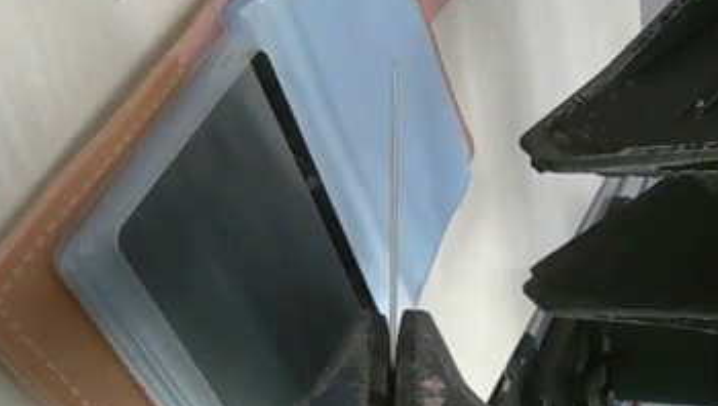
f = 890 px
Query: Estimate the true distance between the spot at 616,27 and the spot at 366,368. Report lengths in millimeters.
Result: 442 mm
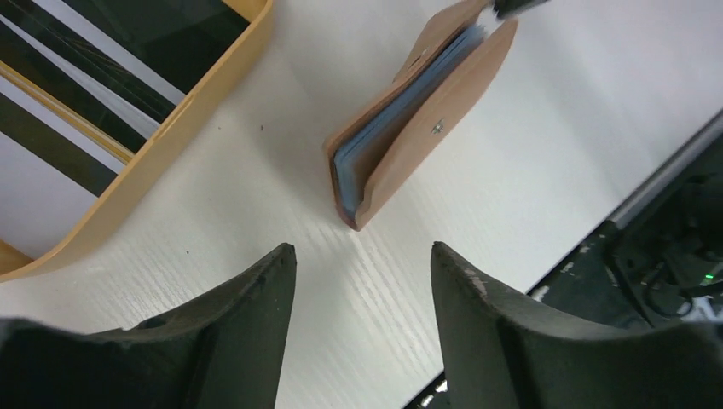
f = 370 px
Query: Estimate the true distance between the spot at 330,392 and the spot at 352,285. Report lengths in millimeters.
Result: 57 mm
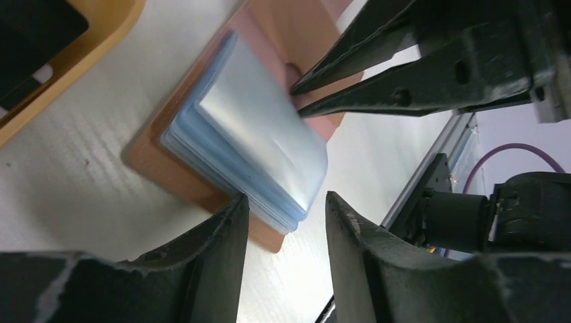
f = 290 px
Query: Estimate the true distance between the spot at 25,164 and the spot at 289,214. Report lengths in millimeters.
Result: 120 mm
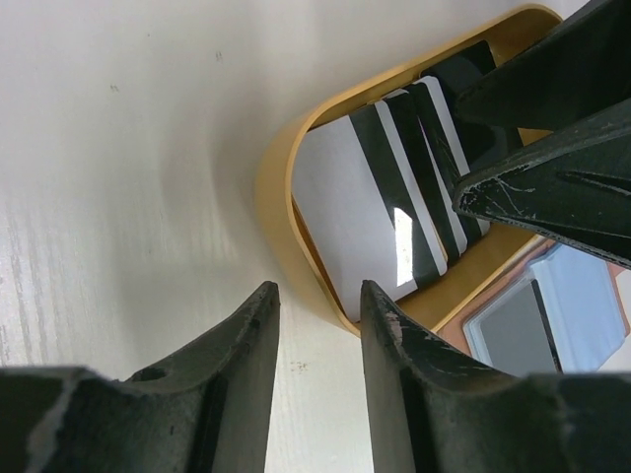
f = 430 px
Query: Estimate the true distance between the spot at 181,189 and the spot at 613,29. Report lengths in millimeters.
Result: 188 mm
